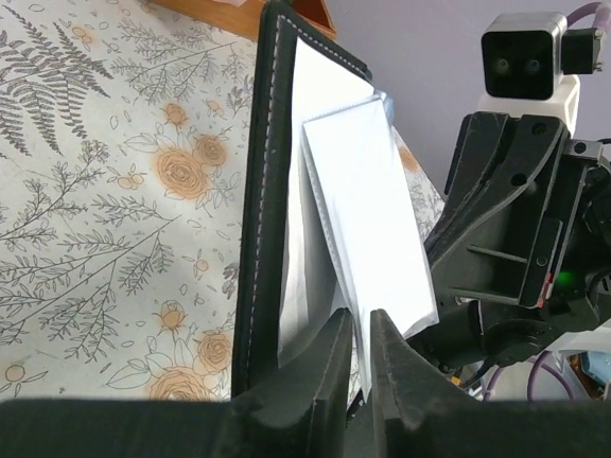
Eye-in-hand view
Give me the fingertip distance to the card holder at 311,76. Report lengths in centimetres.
~7.4 cm
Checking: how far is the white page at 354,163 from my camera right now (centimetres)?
~13.9 cm
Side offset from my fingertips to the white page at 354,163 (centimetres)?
0.2 cm to the left
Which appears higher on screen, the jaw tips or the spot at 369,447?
the jaw tips
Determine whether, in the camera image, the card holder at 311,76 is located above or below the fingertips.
above
